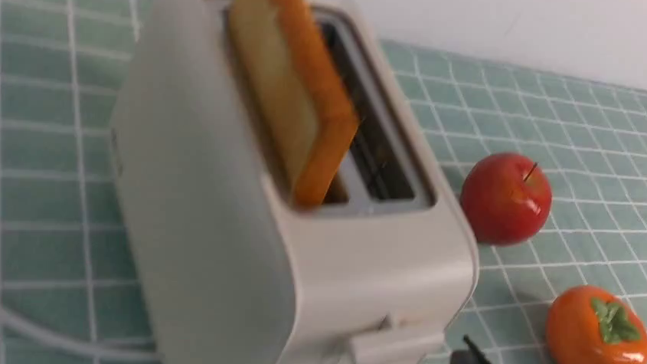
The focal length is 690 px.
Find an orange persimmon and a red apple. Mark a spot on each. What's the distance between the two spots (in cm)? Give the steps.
Orange persimmon: pixel (596, 336), depth ≈ 54.5 cm
Red apple: pixel (505, 198), depth ≈ 58.0 cm
Difference in the image plane ≈ 12.9 cm
Depth difference = 58.0 - 54.5 = 3.5 cm
Distance = sqrt(difference in the image plane^2 + depth difference^2) = sqrt(12.9^2 + 3.5^2) = 13.4 cm
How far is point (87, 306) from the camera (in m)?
0.408
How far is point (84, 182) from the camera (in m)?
0.454
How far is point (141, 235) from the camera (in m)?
0.415
